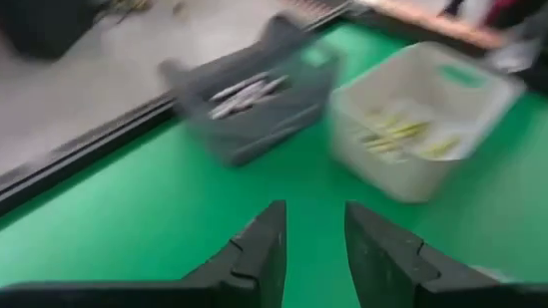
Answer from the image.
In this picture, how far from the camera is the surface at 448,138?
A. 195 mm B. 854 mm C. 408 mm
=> C. 408 mm
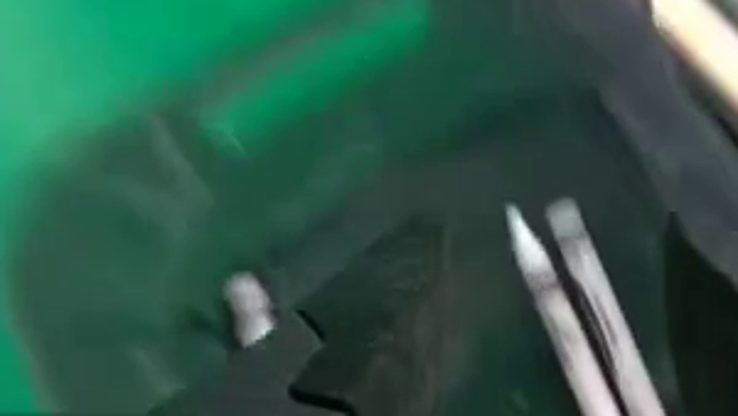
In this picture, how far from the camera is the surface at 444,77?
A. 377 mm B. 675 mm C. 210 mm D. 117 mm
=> C. 210 mm
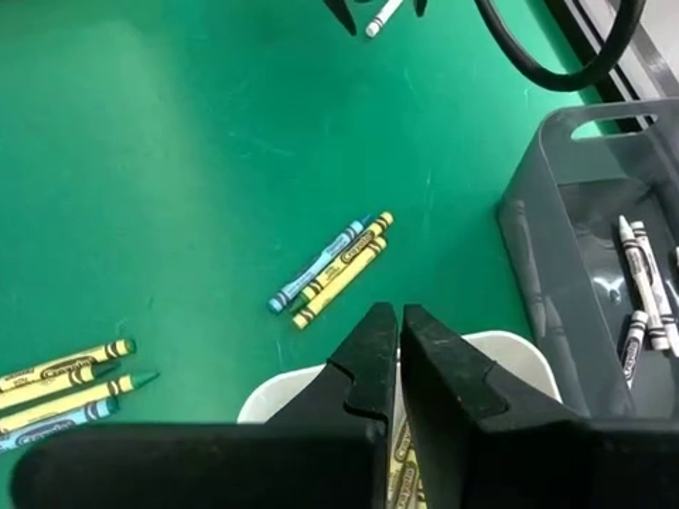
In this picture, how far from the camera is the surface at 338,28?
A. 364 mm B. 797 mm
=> A. 364 mm
